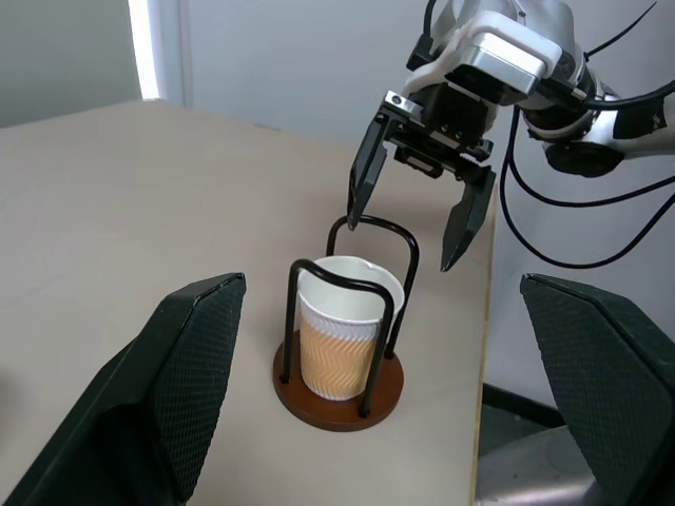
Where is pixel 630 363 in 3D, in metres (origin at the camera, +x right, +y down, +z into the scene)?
(0.047, 0.017, 0.066)

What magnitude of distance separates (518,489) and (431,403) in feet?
0.582

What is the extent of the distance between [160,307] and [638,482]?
85 millimetres

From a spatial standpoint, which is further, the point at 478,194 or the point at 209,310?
the point at 478,194

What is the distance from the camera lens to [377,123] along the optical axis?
0.876 ft

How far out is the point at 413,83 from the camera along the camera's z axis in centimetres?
26.7

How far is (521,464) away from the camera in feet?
1.326

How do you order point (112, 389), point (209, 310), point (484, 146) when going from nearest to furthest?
point (112, 389), point (209, 310), point (484, 146)

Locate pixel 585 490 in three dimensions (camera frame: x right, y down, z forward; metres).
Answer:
(0.219, 0.207, 0.358)

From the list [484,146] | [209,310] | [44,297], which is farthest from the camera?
[44,297]

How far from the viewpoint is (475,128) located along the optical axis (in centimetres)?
24.9

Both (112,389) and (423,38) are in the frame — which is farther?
(423,38)

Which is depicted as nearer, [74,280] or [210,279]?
[210,279]

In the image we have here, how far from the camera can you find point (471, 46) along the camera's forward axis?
0.633 ft

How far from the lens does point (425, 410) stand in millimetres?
297

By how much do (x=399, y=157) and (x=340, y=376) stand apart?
156mm

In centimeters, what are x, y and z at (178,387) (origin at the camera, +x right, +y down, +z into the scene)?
(-2.6, 2.2, 6.7)

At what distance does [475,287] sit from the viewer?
42.9cm

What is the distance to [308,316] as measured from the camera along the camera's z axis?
0.255 meters

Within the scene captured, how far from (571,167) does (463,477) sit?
11.61 inches

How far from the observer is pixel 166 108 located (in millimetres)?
876

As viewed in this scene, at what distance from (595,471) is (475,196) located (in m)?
0.212

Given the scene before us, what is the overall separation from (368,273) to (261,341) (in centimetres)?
11.0
